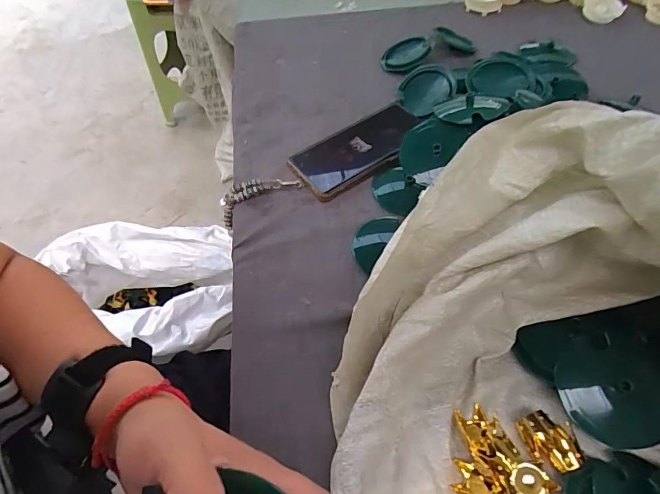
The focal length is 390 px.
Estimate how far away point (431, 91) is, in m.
0.48
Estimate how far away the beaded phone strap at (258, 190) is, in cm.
42.3
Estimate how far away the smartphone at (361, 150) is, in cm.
44.4
